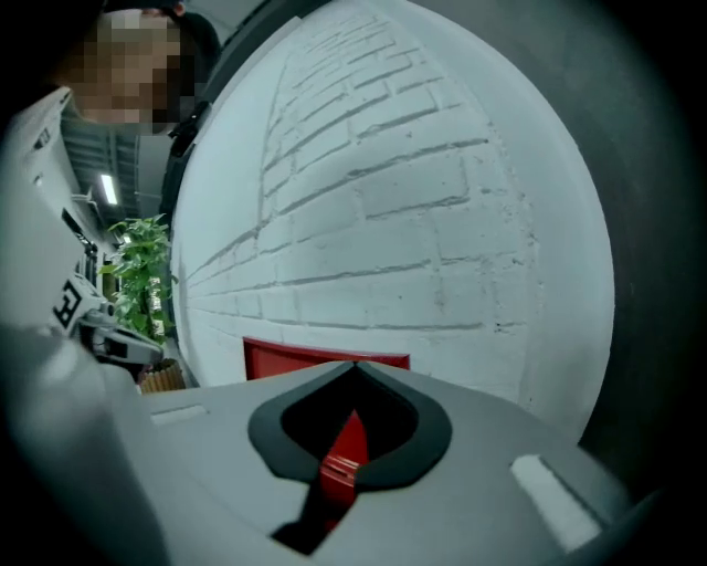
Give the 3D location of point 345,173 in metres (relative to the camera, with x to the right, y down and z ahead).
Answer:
(-0.013, -0.142, 0.199)

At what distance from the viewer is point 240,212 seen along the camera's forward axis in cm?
34.3

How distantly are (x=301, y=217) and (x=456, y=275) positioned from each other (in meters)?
0.224

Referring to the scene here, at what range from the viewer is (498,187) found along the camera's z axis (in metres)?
0.115

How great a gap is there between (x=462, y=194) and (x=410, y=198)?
5.2 centimetres

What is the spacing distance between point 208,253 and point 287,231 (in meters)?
0.498

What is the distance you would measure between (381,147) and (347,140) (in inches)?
2.36

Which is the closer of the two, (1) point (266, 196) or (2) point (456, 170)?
(2) point (456, 170)

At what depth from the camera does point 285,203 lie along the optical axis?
0.260 m

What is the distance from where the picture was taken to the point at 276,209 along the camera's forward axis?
0.273m

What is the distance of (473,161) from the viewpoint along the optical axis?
0.124 meters

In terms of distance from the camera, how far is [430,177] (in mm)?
148

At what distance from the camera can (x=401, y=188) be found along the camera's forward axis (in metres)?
0.164

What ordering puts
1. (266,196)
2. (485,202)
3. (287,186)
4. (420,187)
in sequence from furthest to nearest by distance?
(266,196) > (287,186) > (420,187) > (485,202)

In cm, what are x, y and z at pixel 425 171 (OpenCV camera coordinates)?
(7.5, -11.4, 15.0)

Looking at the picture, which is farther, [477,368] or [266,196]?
[266,196]

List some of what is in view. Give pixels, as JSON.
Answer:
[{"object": "lid", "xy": [322, 359]}]

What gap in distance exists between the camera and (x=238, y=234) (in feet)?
1.140
